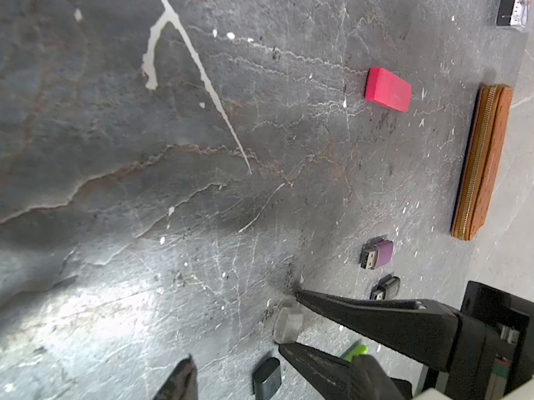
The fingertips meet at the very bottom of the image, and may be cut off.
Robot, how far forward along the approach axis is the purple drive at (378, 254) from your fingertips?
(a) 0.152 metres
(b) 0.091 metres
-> a
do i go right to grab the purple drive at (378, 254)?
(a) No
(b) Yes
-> b
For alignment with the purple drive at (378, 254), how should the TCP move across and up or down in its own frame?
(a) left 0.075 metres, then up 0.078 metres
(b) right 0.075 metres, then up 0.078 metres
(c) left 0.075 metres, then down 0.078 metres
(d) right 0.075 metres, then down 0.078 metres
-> d
